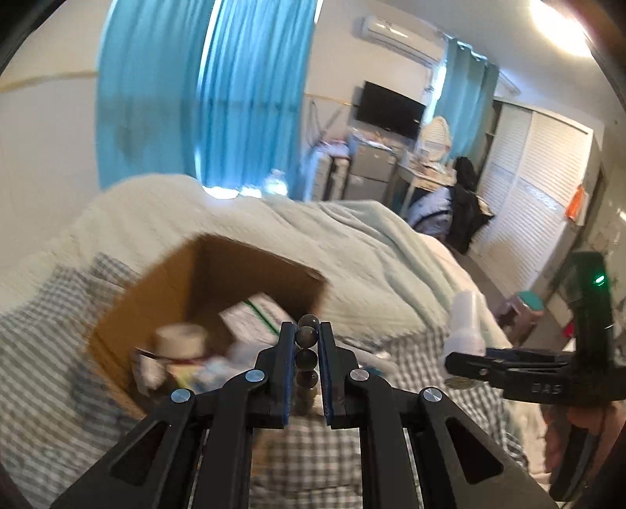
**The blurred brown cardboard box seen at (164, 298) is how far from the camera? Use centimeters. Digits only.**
32.0

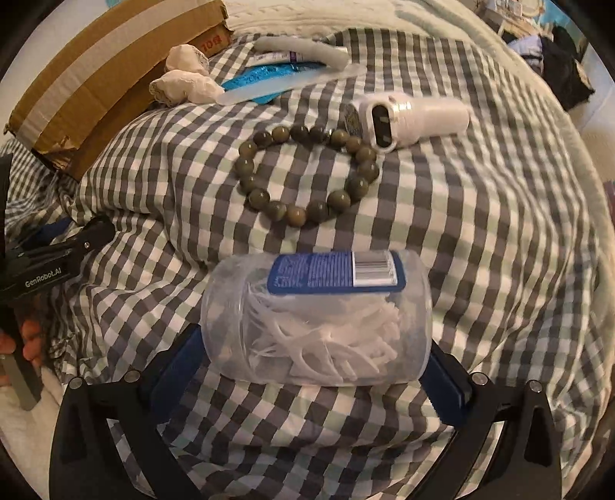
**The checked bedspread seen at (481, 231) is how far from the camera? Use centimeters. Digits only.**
9.5

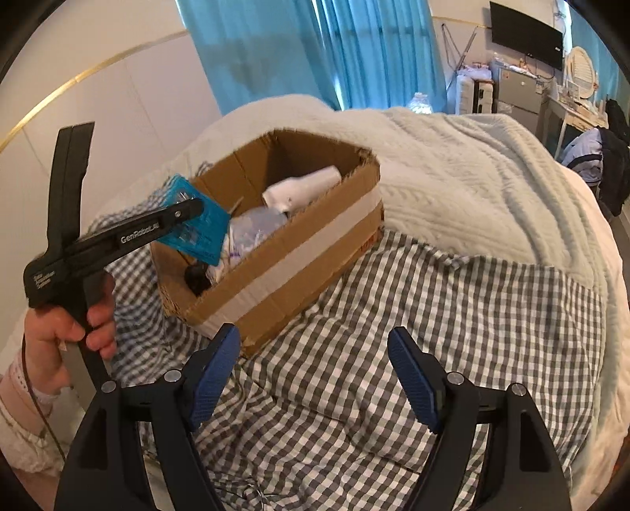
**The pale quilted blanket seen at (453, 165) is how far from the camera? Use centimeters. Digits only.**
41.8

